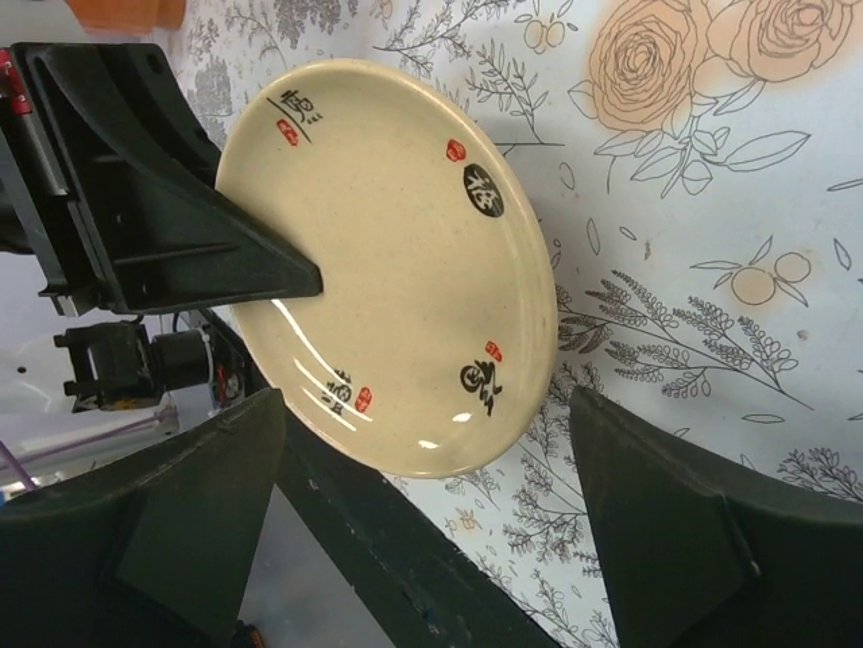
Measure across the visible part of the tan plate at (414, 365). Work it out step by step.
Actual span: about 14.4 cm
Opposite edges: (359, 62), (420, 476)
Span in the image = sqrt((420 - 359)^2 + (476 - 62)^2) = 418 px
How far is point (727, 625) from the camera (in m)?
0.071
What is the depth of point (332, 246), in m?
0.207
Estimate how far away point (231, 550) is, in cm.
10.9
